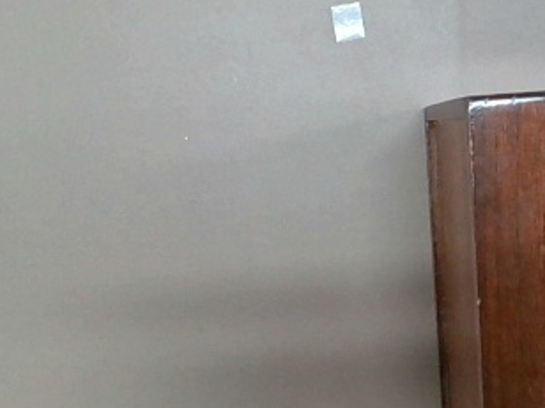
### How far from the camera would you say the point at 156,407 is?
Approximately 617 mm.

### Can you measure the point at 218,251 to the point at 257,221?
Approximately 43 mm.

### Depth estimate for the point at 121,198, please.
Approximately 603 mm.

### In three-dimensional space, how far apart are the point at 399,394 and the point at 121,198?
Approximately 295 mm.

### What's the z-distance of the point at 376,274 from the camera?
Approximately 587 mm.

